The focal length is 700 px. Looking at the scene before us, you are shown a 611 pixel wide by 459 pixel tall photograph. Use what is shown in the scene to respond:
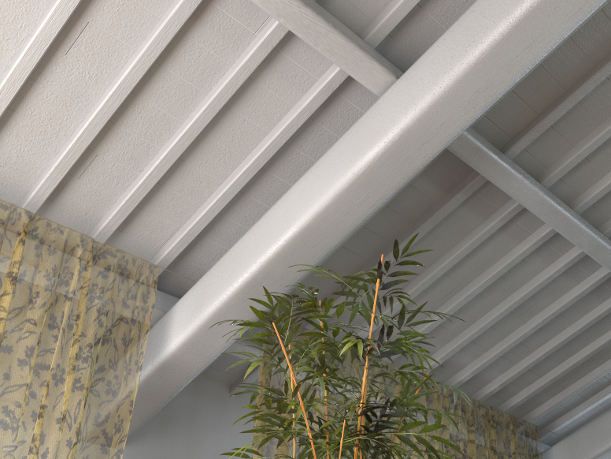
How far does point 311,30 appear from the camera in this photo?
3195 millimetres

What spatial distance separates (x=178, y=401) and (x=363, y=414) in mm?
2194

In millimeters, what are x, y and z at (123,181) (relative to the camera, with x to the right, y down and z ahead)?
(-1010, -264, 3857)

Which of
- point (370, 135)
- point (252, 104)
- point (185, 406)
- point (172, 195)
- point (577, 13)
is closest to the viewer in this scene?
point (577, 13)

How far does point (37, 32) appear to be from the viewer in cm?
313

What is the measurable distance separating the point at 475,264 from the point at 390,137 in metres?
2.01

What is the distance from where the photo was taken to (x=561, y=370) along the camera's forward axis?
20.5 ft

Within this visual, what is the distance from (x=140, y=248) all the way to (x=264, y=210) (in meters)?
0.78

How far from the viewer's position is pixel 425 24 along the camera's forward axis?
3.61 meters

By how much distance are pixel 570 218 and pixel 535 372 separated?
2.25 meters

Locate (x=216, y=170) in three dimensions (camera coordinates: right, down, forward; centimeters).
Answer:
(-50, -33, 395)

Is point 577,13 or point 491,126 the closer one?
point 577,13

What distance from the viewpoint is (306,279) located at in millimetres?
4742

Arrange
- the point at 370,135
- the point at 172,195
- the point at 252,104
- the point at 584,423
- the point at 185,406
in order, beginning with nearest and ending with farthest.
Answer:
1. the point at 370,135
2. the point at 252,104
3. the point at 172,195
4. the point at 185,406
5. the point at 584,423

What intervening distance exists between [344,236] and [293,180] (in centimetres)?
60

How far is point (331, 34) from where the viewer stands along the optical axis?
3234mm

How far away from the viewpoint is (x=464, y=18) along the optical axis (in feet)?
10.7

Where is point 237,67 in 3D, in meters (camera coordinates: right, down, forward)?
(-0.34, -0.80, 3.47)

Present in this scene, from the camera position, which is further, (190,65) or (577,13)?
(190,65)

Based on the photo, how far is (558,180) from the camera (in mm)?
4627

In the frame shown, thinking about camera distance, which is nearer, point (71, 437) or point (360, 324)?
point (360, 324)

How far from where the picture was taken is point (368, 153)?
11.1 feet

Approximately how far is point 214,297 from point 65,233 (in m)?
7.06
